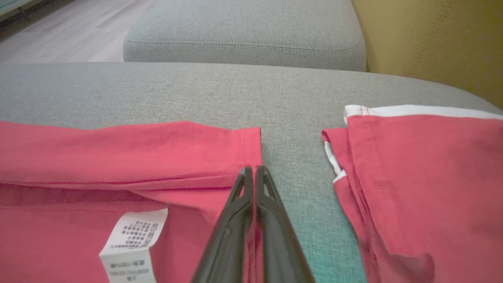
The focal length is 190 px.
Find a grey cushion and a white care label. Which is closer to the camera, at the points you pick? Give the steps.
Grey cushion: pixel (243, 31), depth ≈ 37.5 cm
White care label: pixel (129, 243), depth ≈ 9.6 cm
Depths: 9.6 < 37.5
Closer to the camera: white care label
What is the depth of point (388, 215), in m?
0.101
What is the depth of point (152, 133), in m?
0.146
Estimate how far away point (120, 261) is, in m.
0.091
